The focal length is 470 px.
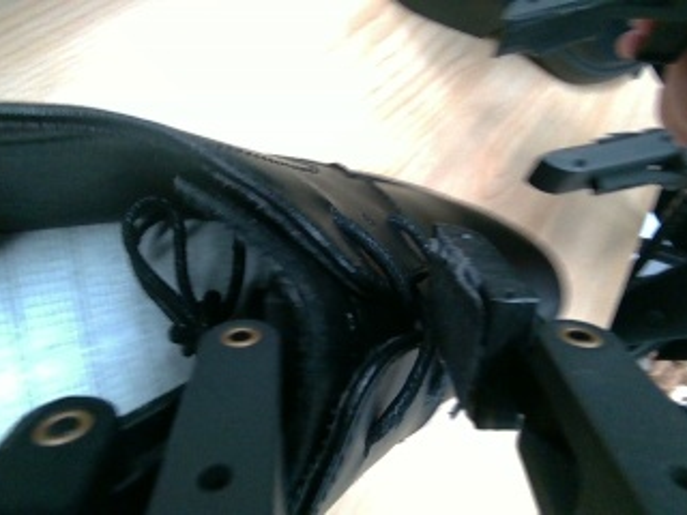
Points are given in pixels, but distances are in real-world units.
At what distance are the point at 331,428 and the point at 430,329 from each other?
30 mm

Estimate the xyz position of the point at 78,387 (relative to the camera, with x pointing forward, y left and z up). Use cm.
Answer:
(14.3, 8.3, -4.1)

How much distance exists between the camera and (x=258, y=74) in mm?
203

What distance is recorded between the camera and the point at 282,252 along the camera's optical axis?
0.294 feet

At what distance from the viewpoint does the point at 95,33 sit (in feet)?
0.554

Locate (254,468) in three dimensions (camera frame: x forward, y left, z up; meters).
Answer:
(0.051, 0.010, -0.023)

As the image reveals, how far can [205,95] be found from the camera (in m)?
0.187

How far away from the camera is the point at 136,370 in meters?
0.153

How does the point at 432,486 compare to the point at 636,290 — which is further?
the point at 636,290

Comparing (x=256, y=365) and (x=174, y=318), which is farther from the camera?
(x=174, y=318)

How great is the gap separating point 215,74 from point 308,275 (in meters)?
0.138

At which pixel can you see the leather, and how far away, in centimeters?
(393, 247), 11.2 centimeters

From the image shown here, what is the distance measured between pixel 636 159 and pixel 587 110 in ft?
0.747

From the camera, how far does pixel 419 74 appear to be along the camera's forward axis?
259 mm

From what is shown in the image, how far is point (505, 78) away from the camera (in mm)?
301

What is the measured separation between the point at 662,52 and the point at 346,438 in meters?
0.206

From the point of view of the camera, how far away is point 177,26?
187mm

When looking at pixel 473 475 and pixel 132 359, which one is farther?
pixel 473 475
